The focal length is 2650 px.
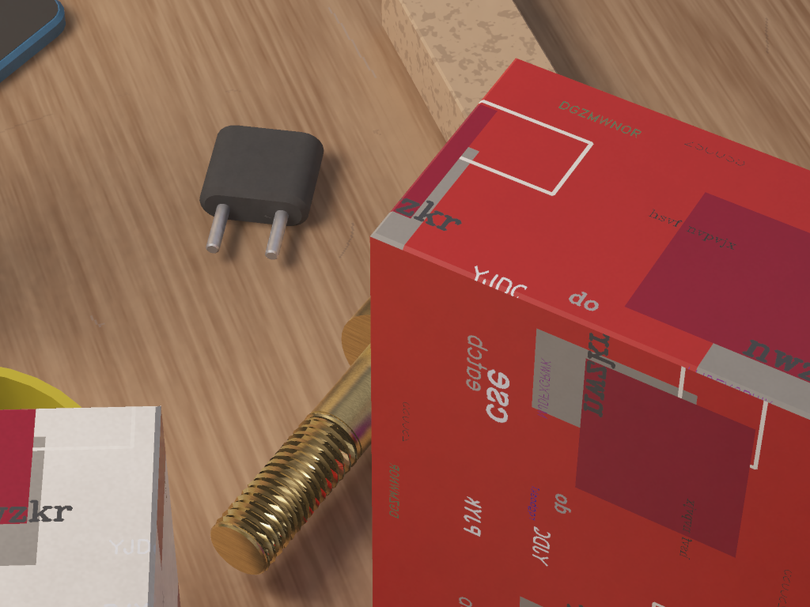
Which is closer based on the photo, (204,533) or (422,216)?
(422,216)

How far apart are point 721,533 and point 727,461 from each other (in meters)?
0.023

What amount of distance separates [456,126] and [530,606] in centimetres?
28.4

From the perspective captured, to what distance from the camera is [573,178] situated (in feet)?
1.840

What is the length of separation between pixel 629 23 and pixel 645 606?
1.227 feet

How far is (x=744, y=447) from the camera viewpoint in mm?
532

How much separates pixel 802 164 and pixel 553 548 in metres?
0.317

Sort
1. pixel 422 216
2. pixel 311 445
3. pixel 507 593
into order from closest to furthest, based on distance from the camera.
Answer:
pixel 422 216 → pixel 507 593 → pixel 311 445

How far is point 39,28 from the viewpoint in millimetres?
905

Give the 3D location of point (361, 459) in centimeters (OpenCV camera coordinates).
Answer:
(-1.3, 4.6, 78.7)

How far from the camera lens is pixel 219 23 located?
0.920 m

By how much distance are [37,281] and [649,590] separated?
0.314 meters

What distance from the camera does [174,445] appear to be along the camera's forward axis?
0.791 m

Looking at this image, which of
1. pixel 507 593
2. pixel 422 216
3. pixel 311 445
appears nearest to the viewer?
pixel 422 216

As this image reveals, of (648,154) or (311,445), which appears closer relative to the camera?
(648,154)

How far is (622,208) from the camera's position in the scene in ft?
1.820

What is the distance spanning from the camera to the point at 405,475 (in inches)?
23.65

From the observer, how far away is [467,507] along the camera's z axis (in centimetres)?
59.7

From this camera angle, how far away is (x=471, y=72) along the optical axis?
2.836 feet

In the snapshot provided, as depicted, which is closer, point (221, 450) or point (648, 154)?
point (648, 154)

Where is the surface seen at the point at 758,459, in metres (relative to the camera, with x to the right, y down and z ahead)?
(0.071, 0.031, 0.533)

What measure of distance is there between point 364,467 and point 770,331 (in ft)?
0.890

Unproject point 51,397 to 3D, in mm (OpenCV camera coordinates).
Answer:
(-88, 23, 657)
